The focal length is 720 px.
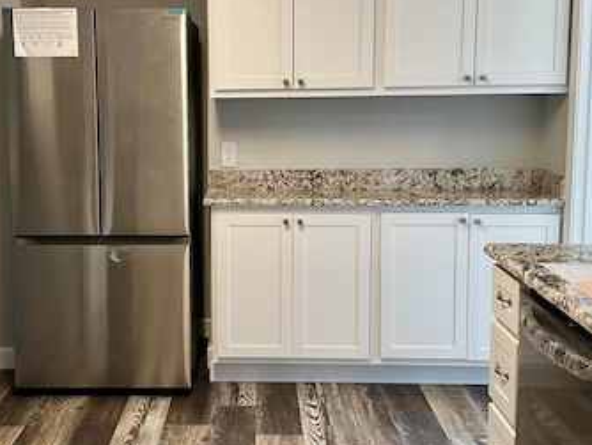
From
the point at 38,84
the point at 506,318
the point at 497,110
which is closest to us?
the point at 506,318

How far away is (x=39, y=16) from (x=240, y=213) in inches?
50.8

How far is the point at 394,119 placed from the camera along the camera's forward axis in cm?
375

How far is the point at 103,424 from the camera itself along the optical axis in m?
3.15

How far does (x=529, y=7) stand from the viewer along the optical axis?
3.38m

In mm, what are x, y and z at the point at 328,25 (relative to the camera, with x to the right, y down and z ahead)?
(152, -933, 3370)

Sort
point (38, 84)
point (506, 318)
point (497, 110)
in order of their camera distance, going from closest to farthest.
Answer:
point (506, 318), point (38, 84), point (497, 110)

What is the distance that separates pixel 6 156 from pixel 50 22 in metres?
0.84

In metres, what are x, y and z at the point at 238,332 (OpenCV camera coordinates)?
(-0.28, 0.53, 3.51)

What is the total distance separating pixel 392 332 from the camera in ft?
11.6

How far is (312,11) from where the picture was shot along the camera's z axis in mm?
3357

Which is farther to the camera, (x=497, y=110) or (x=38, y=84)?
(x=497, y=110)

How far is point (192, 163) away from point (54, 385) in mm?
1265

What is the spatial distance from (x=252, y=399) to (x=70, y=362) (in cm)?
89

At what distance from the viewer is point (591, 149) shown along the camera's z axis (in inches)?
132

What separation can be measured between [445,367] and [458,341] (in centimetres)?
18

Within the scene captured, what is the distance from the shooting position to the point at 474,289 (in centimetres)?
351

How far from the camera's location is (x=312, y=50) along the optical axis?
3386 mm

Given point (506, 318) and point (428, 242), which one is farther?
point (428, 242)

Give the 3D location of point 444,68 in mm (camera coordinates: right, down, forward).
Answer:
(695, -733, 3423)

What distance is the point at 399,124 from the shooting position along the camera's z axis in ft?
12.3

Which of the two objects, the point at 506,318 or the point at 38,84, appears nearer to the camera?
the point at 506,318

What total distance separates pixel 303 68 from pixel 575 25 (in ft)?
4.13
